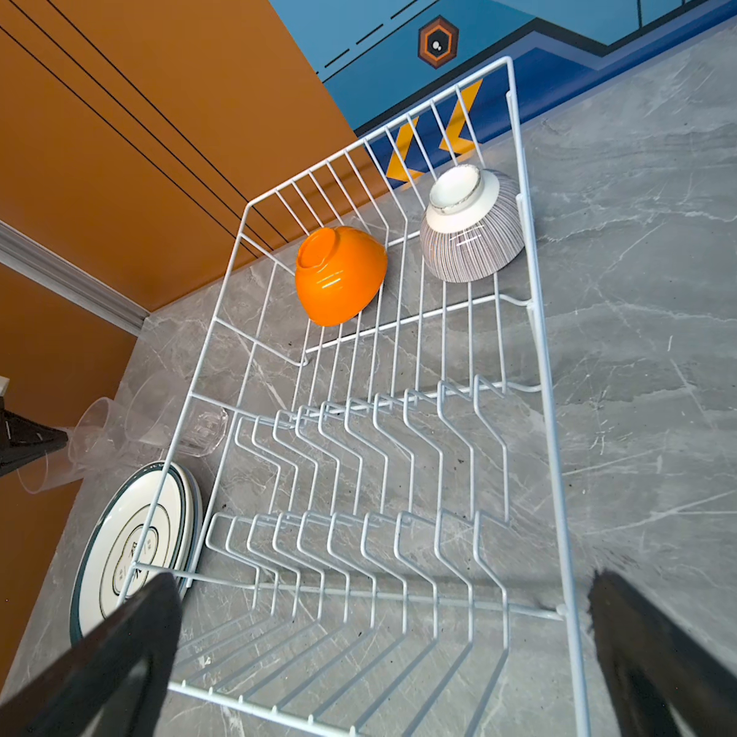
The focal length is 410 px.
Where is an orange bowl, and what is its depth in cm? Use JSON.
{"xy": [343, 257], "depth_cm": 43.4}
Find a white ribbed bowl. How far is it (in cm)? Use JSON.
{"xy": [473, 241], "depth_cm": 36.3}
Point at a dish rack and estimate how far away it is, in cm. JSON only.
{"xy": [367, 612], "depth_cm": 32.9}
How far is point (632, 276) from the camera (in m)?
0.33
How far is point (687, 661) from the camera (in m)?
0.07
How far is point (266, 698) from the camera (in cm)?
34.3
